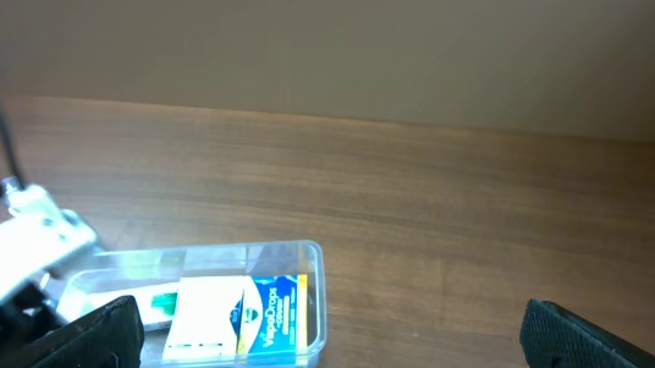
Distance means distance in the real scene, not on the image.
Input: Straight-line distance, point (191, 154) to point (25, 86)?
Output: Roughly 43 cm in a straight line.
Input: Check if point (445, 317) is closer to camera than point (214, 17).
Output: yes
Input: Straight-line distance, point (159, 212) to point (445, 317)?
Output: Close to 45 cm.
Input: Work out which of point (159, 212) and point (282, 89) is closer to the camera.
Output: Point (159, 212) sits closer.
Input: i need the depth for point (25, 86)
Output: 84 cm.
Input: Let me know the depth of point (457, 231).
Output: Roughly 59 cm from the viewpoint.
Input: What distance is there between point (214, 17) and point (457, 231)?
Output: Straight line: 51 cm.
